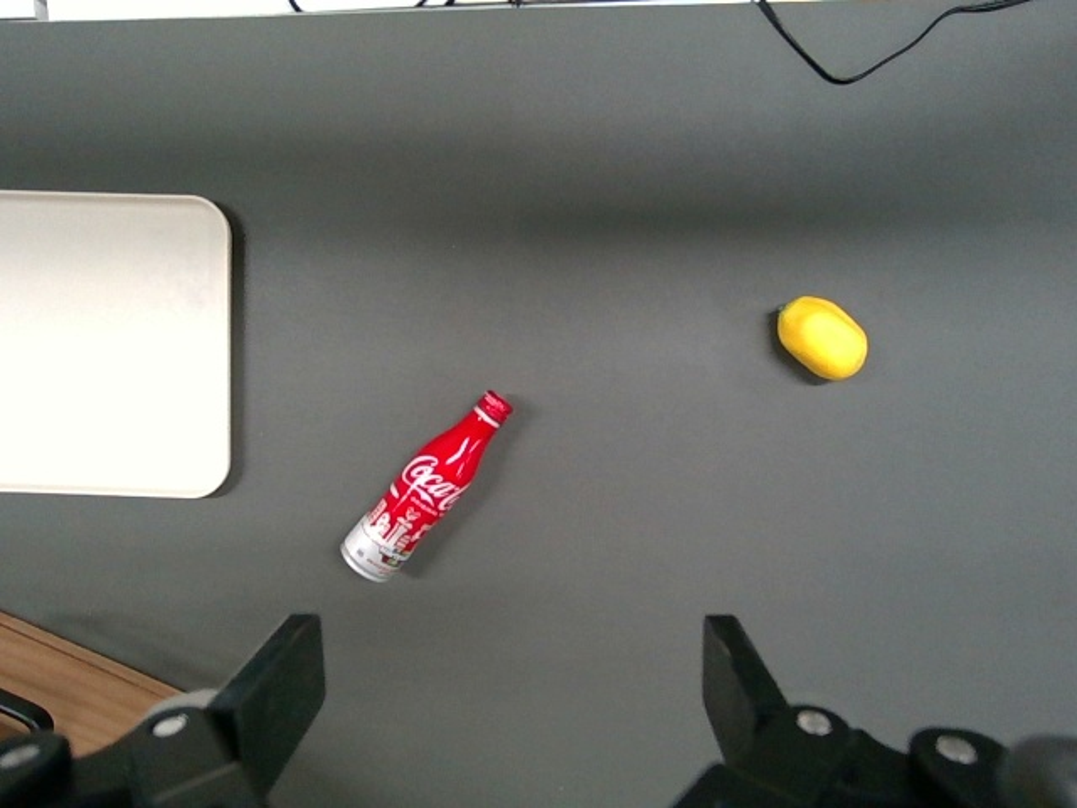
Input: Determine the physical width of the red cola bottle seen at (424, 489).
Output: 2.1 in
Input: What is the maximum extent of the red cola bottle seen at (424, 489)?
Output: 7.6 in
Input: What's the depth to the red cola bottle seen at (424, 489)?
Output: 21.2 in
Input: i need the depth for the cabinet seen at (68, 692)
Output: 21.4 in
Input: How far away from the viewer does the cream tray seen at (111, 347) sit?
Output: 22.9 in
